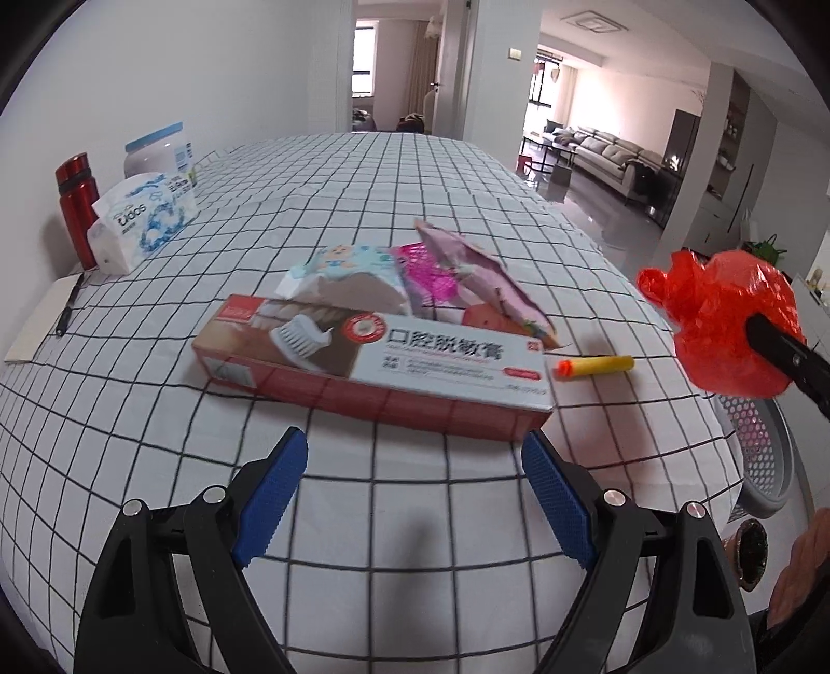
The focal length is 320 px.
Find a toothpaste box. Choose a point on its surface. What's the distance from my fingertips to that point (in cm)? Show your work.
Where the fingertips would meet: pixel (414, 430), depth ≈ 13.1 cm
Toothpaste box: pixel (387, 368), depth ≈ 16.0 cm
Ahead = object depth - fingertip depth = 16.0 - 13.1 = 2.9 cm
Right of the fingertips ≈ -1.4 cm
Down from the fingertips ≈ -2.4 cm
Straight-line distance = sqrt(ahead^2 + right^2 + down^2) = sqrt(2.9^2 + (-1.4)^2 + (-2.4)^2) = 4.0 cm
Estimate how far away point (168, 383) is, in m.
0.176
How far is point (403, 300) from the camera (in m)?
0.211
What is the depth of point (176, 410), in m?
0.163
